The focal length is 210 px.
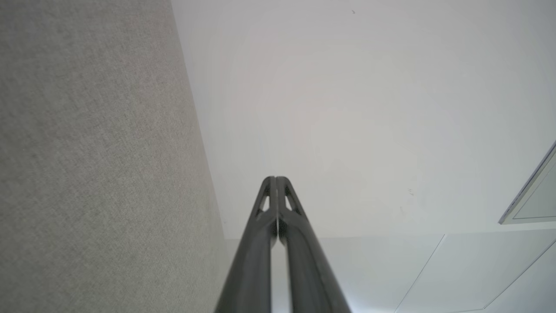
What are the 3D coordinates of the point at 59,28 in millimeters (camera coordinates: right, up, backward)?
(-151, 84, -141)

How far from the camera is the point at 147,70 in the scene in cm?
24.1

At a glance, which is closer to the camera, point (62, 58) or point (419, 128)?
point (62, 58)

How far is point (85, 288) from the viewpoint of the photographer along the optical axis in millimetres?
156

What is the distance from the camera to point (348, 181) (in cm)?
67.5

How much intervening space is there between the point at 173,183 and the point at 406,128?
574mm

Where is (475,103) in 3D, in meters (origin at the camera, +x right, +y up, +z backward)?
(0.496, 0.113, -0.521)

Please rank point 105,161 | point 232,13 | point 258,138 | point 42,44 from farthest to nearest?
point 258,138, point 232,13, point 105,161, point 42,44

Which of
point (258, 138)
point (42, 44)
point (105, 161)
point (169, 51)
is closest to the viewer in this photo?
point (42, 44)

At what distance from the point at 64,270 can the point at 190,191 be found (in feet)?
0.663

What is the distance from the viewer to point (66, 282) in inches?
5.56

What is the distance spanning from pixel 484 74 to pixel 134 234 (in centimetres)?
73.3

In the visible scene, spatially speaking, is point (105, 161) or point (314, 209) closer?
point (105, 161)

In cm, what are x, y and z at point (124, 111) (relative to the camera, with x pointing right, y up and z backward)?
(-14.5, 3.5, -20.2)

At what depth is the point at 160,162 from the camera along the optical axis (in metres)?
0.259

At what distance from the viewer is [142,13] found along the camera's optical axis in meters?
0.239

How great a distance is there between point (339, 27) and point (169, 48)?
351 millimetres

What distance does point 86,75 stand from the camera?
0.163m

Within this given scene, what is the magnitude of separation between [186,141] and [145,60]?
13.2 centimetres

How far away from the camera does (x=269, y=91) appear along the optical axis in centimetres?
55.8

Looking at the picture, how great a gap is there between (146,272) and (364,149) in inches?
22.34

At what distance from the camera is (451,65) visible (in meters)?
0.483

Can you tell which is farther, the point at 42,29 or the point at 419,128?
the point at 419,128
